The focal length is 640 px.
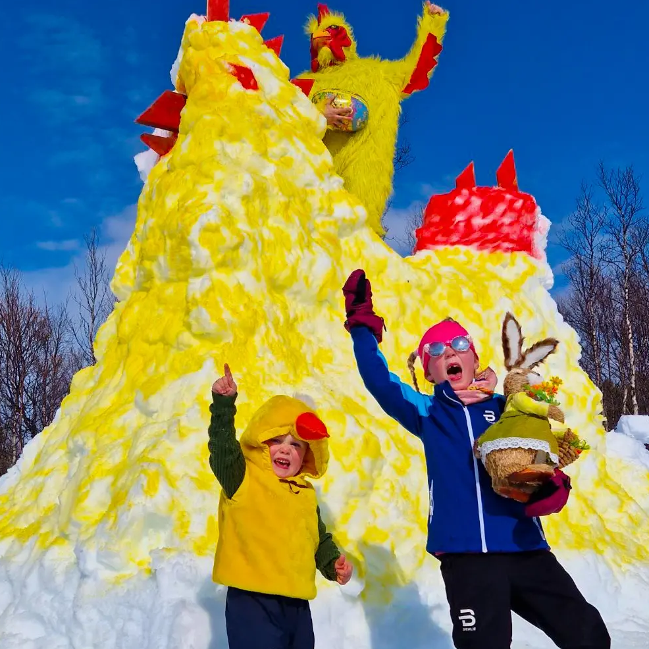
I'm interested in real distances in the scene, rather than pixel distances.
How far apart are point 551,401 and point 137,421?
2.00 metres

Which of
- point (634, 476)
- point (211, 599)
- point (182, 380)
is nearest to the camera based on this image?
point (211, 599)

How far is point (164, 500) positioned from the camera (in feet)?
9.05

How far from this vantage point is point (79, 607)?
2603 millimetres

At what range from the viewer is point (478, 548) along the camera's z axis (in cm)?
189

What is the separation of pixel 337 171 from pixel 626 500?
308 cm

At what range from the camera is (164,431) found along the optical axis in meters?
2.97

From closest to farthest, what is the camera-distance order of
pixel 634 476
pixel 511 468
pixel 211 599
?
1. pixel 511 468
2. pixel 211 599
3. pixel 634 476

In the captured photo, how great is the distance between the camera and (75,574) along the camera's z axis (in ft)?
9.00

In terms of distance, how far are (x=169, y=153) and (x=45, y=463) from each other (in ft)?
6.25

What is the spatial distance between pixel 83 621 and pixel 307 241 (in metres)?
2.23

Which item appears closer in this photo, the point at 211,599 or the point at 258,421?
the point at 258,421

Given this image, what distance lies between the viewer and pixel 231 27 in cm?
394

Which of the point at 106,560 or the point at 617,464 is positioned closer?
the point at 106,560

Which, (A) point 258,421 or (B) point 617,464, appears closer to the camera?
(A) point 258,421

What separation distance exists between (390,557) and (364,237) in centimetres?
202

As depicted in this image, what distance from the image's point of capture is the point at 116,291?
3760 mm

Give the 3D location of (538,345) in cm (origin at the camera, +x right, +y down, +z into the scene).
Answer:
(85, 8, 252)

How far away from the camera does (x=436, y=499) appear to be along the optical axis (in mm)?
2028

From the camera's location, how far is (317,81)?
4.88 m

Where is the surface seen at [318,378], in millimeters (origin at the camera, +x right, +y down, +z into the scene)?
(-35, 299, 3530)

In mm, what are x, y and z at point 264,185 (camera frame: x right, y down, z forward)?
(-335, -783, 3593)

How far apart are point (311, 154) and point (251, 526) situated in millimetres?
2616
